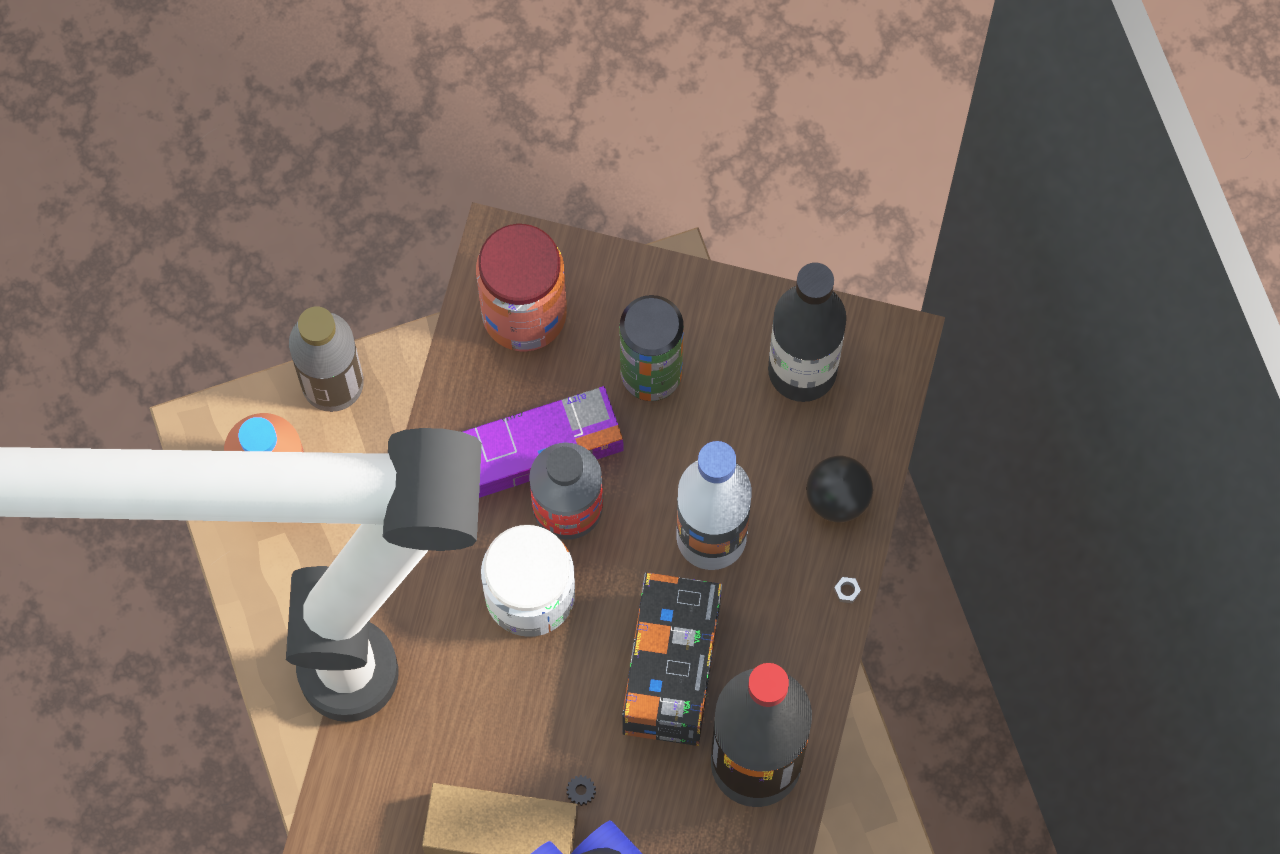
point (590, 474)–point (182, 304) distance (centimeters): 123
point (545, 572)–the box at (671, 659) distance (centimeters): 13
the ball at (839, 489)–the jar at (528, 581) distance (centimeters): 28
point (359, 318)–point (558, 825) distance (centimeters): 125
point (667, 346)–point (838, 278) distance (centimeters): 115
